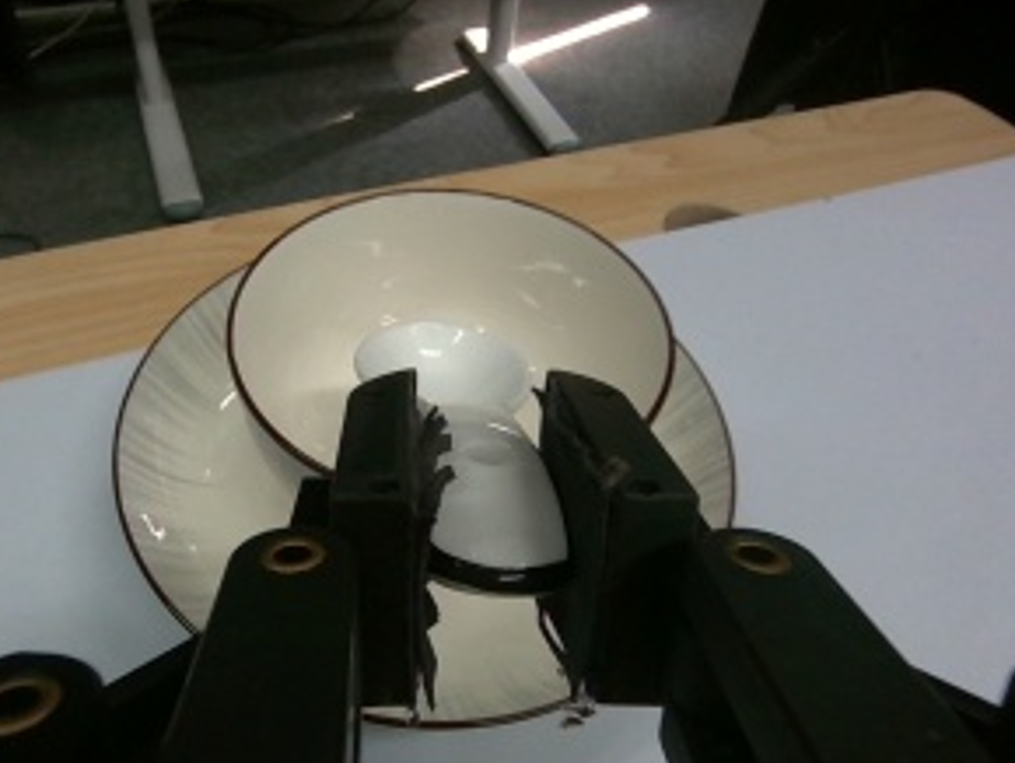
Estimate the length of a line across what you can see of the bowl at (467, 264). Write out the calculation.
True span ≈ 11.4 cm
Edge pixels: (228, 353), (649, 284)
Span in pixels = √((649 − 228)² + (353 − 284)²) = 427 px
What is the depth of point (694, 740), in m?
0.07
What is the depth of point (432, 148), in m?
1.54
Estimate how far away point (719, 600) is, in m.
0.07
